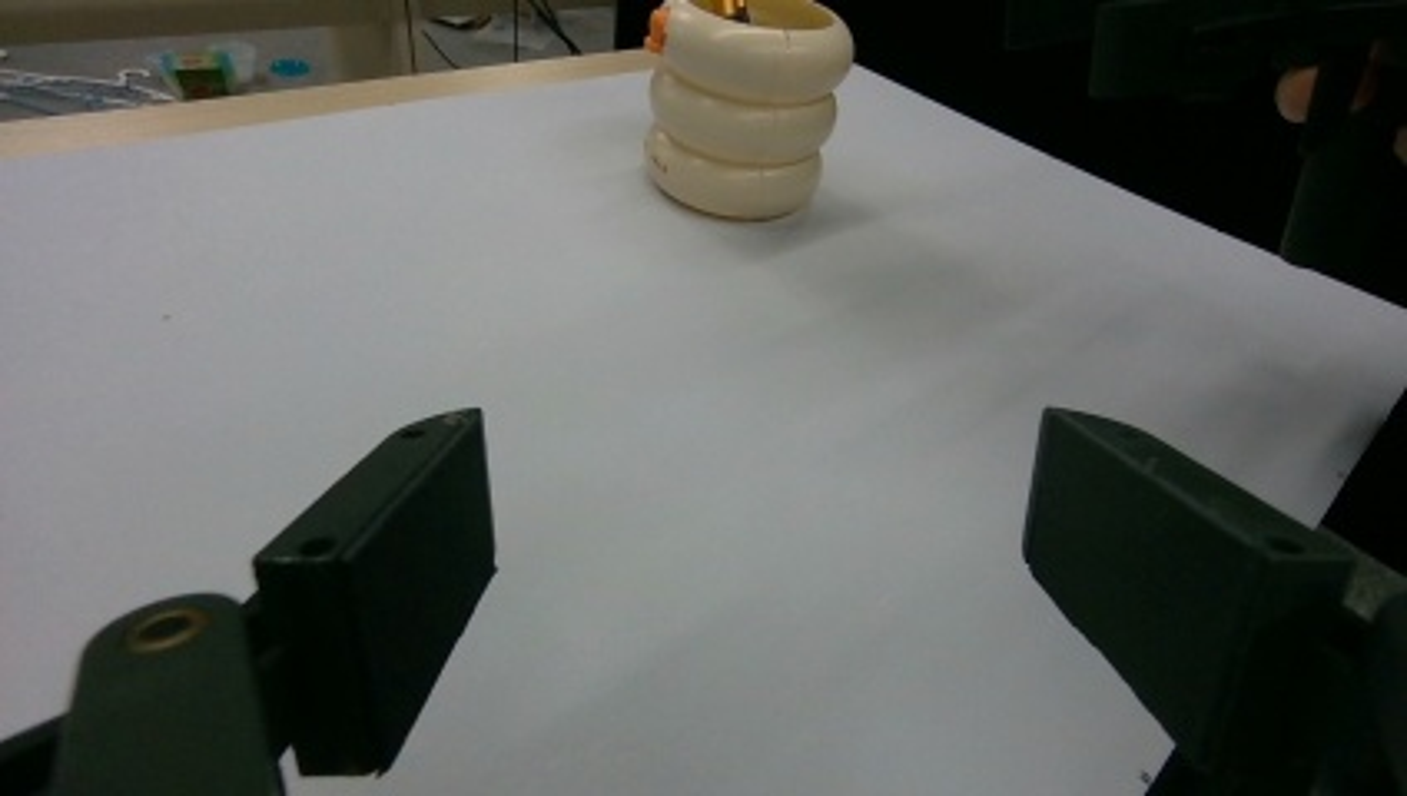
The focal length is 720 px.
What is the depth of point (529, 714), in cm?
18.7
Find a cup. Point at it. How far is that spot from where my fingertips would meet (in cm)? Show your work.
Where the fingertips would meet: at (768, 439), depth: about 11.2 cm
Cup: at (748, 127), depth: about 35.5 cm
Forward = object depth - fingertip depth = 35.5 - 11.2 = 24.3 cm
Right of the fingertips: about 1.3 cm
Down from the fingertips: about -14.0 cm
Total distance = sqrt(forward^2 + right^2 + down^2) = sqrt(24.3^2 + 1.3^2 + (-14.0)^2) = 28.1 cm
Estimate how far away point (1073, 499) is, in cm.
9.5
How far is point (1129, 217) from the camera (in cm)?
48.0
